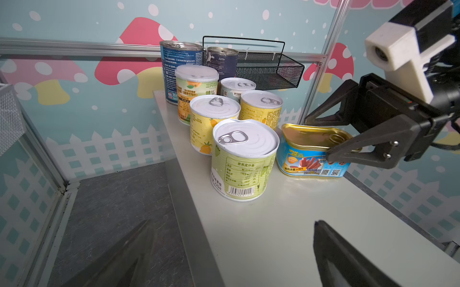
Q: Are the gripper and the yellow-labelled can @ (x=261, y=104) aligned to within 30 mm?
A: no
Q: How far is it from the fingertips to the navy can @ (x=222, y=57)? (Unit: millimetres)
A: around 333 mm
Q: What lateral offset do the fingertips have to make up to be aligned with the green-labelled can @ (x=246, y=141)? (Unit: millimetres)
A: right 17 mm
